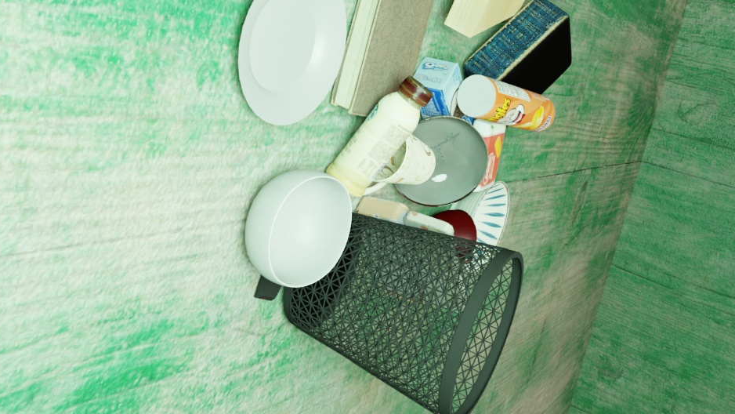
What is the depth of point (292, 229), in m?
0.784
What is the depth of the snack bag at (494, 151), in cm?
115.8
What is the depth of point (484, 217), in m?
1.270
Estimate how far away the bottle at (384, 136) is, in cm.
89.2
